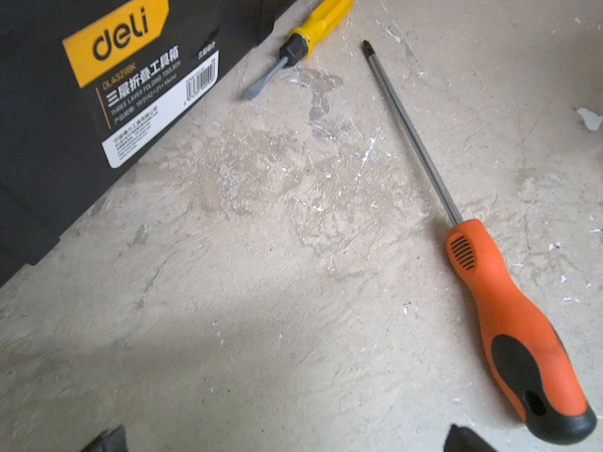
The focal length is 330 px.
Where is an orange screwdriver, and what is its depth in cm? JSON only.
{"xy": [508, 317], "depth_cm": 16.7}
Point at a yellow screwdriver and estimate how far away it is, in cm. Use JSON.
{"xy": [319, 16], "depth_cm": 23.0}
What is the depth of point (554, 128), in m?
0.254
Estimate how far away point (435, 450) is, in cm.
16.5
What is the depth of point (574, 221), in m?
0.226
